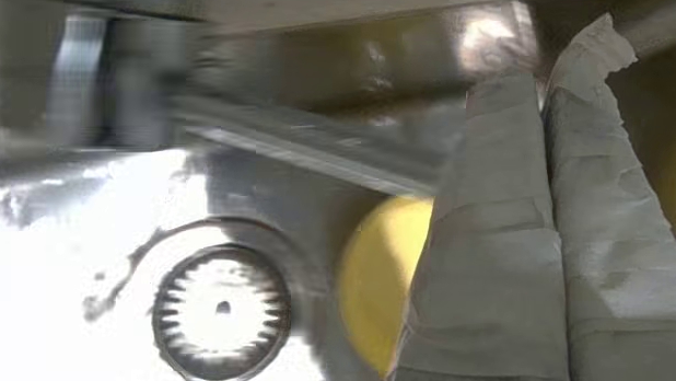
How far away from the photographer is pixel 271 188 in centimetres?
45.5

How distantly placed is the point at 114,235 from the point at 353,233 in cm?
13.9

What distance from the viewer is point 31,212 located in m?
0.441

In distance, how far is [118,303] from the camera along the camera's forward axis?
0.448 meters

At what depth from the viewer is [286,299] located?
0.458m

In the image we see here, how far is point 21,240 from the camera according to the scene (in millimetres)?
440

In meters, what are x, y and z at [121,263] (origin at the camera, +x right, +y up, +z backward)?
(-0.123, -0.041, -0.447)

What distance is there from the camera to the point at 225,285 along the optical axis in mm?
454

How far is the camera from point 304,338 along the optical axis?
45.8cm

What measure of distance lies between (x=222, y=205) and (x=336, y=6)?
0.226 meters

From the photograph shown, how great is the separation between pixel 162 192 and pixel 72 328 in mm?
91

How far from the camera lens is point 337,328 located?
18.16 inches

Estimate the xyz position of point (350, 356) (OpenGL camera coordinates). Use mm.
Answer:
(10, -104, -461)

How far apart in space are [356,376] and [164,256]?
13.8cm
